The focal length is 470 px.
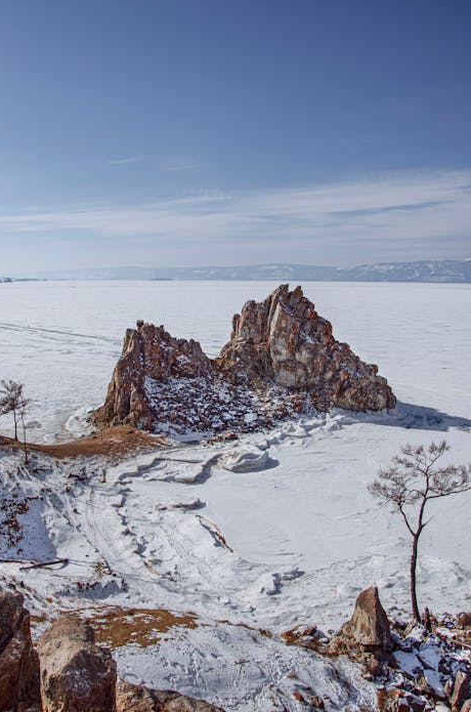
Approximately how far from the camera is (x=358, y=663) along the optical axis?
1190 cm

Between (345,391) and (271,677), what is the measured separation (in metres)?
25.2

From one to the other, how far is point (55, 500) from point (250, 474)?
950 cm

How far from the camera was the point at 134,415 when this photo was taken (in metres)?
30.2

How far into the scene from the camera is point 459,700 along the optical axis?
36.1 ft

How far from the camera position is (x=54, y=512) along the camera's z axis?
19705 millimetres

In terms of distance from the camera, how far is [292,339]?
3617cm

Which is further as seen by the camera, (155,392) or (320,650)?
(155,392)

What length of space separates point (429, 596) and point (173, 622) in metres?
8.35

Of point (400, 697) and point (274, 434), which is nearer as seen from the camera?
point (400, 697)

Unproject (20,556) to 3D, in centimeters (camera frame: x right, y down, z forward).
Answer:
(-752, 705, 1661)

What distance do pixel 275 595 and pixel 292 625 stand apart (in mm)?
1534

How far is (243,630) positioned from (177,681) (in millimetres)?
3036

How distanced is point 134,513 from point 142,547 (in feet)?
8.36

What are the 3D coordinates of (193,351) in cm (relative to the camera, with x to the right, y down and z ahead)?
(-327, -29, 3607)

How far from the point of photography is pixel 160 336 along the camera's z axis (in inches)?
1398

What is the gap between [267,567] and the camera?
17.0 meters

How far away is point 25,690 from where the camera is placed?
7.25m

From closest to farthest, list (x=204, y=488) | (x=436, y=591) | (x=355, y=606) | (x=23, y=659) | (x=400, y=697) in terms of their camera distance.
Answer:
1. (x=23, y=659)
2. (x=400, y=697)
3. (x=355, y=606)
4. (x=436, y=591)
5. (x=204, y=488)

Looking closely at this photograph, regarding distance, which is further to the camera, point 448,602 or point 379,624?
point 448,602

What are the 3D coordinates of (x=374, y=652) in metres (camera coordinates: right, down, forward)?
(3.53, 7.54, 12.11)

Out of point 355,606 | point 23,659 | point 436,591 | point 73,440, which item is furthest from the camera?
point 73,440

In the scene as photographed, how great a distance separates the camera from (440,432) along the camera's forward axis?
30.8 meters
